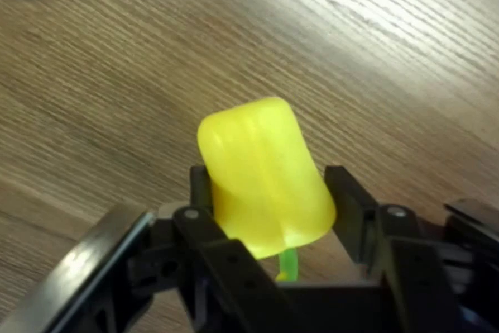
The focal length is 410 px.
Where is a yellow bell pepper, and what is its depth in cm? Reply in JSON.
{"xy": [259, 163], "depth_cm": 15.4}
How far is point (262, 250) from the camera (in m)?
0.149
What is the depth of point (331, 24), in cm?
23.4
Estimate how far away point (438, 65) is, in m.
0.243
